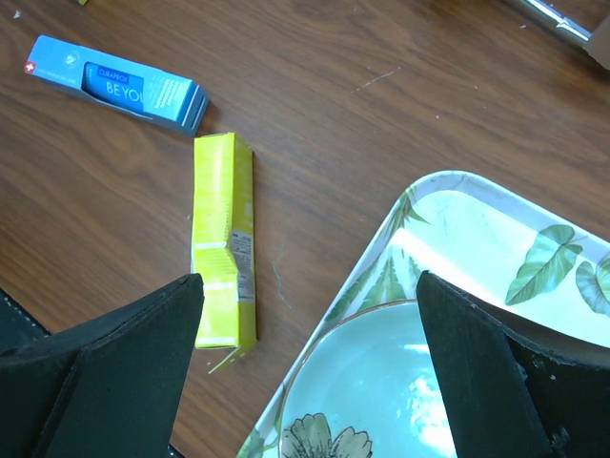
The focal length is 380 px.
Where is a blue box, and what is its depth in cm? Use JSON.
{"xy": [170, 100], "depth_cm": 29.9}
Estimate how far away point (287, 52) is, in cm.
32.3
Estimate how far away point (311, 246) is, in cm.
29.9
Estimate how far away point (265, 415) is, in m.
0.268
